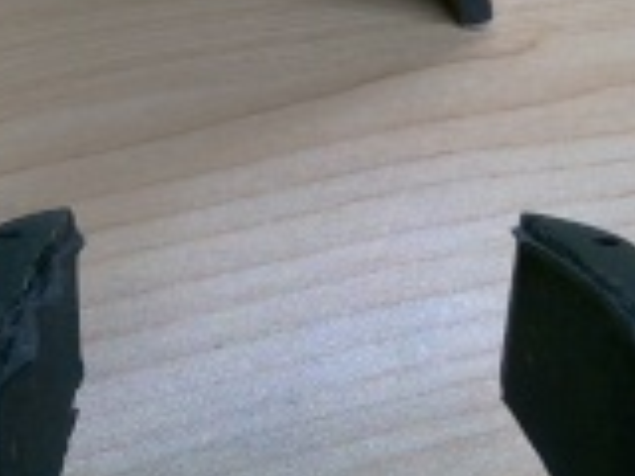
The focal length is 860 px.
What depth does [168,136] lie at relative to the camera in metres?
0.156

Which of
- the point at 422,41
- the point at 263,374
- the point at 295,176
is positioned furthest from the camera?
the point at 422,41

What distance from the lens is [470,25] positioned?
0.642 feet

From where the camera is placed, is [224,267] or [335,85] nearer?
[224,267]

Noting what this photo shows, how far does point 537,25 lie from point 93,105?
0.104m

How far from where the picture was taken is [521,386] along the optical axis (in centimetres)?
10.1

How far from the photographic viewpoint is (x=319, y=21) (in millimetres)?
185

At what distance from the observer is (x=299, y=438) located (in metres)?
0.128

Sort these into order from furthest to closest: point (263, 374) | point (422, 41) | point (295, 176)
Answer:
point (422, 41), point (295, 176), point (263, 374)

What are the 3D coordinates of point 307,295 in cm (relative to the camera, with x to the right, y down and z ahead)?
(-0.2, 0.9, 14.4)

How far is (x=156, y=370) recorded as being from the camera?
0.423ft

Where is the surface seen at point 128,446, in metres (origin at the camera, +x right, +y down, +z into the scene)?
(-0.027, 0.030, 0.121)

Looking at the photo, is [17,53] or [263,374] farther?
[17,53]

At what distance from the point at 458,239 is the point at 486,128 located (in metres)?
0.030

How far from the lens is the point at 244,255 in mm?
145

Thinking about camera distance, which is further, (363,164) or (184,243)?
(363,164)

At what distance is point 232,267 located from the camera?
143 mm

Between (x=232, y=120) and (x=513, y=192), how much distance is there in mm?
55

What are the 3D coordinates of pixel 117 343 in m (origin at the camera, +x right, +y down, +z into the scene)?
(-0.031, 0.016, 0.130)

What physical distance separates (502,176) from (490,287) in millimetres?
27

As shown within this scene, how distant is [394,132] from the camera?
17.0 centimetres

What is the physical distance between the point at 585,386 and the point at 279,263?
6.7cm

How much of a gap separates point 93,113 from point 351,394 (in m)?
0.070
